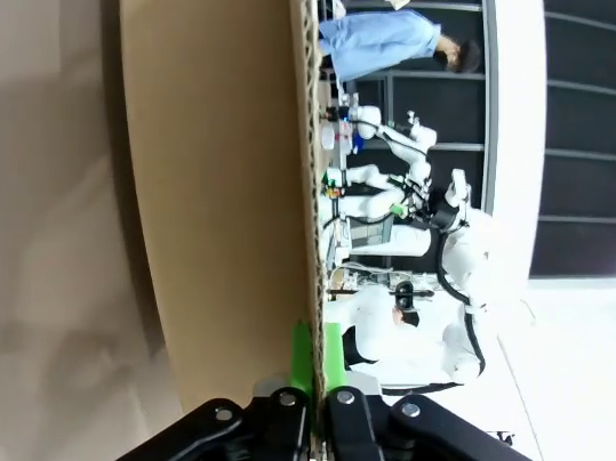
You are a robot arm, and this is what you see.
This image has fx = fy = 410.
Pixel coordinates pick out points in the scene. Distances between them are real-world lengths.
the point at (554,341) → the point at (42,9) length:
506 centimetres
the point at (554,341) distance from lens:
403 centimetres
distance from camera to the point at (108,386):
26 centimetres
nearest pick (the point at (42,9), the point at (612,191)):
The point at (42,9)
the point at (484,197) vs the point at (529,387) closest:
The point at (529,387)
depth reading for the point at (607,226):
472 centimetres
the point at (108,386) distance from the point at (484,197):
527 centimetres
